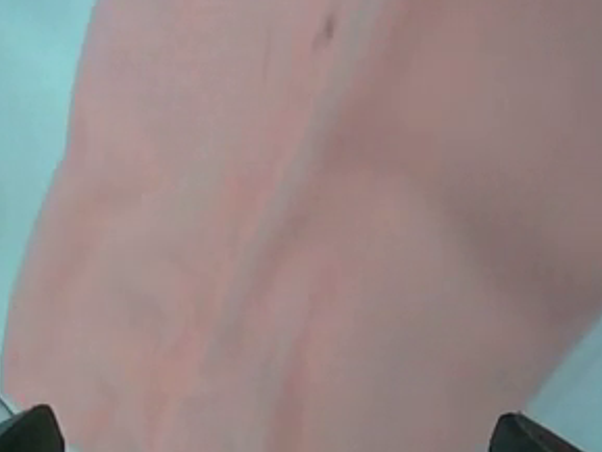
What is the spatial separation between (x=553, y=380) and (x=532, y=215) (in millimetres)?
46

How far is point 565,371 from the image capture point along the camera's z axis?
217mm

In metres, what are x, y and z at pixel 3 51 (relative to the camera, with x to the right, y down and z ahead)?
(-0.125, -0.073, 0.356)

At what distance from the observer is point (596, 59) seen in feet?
0.631

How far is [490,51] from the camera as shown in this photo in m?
0.210

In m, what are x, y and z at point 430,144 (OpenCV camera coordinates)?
(0.036, -0.022, 0.232)

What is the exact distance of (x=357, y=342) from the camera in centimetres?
26.1

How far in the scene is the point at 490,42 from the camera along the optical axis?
0.688 ft

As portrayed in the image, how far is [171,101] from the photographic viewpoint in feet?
0.957

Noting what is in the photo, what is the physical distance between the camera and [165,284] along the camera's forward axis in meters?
0.313

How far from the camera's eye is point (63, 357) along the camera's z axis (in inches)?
14.23

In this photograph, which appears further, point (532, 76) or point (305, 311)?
point (305, 311)

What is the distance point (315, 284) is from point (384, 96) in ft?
0.214

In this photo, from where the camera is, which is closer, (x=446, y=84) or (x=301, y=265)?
(x=446, y=84)

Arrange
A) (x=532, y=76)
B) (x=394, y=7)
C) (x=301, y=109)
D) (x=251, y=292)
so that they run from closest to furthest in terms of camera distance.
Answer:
(x=532, y=76)
(x=394, y=7)
(x=301, y=109)
(x=251, y=292)

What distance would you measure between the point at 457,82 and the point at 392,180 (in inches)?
1.46

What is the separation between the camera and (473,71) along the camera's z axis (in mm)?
215

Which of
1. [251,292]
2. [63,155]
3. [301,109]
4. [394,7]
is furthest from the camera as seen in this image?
[63,155]

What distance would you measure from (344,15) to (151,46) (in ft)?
0.273

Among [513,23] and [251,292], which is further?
[251,292]

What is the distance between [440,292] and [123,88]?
0.144 metres

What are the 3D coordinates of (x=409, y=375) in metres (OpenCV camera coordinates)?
(0.034, 0.046, 0.249)

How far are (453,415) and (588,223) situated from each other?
0.073 m
